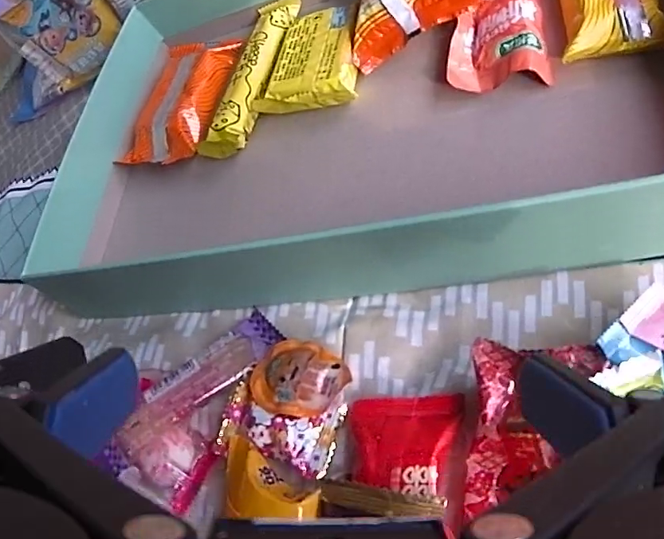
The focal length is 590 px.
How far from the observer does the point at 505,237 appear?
217 mm

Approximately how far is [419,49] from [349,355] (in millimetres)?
184

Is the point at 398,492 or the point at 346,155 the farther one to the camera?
the point at 346,155

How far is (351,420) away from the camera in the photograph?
0.245 meters

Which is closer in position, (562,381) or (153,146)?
(562,381)

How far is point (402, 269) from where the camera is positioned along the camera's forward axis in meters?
0.247

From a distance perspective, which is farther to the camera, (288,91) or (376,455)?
(288,91)

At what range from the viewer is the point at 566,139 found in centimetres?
26.2

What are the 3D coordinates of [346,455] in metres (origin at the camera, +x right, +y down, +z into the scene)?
(0.006, 0.080, 0.247)

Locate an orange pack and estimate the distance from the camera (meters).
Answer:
[180, 103], 0.372 meters

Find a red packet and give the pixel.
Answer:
(402,457)

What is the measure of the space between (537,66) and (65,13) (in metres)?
0.386

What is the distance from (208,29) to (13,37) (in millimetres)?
203

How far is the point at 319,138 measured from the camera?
13.04 inches

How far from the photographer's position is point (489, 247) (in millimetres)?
225

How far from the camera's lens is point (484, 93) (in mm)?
295

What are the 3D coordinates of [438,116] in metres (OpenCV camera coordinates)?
(0.057, -0.080, 0.302)

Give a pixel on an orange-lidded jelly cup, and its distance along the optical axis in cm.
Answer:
[295, 373], 25.9 cm

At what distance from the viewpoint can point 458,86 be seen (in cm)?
28.9

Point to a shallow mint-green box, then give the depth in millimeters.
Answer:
[424, 237], 222 millimeters

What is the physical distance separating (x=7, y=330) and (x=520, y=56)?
1.250ft

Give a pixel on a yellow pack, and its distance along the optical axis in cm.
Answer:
(610, 0), 25.8 cm
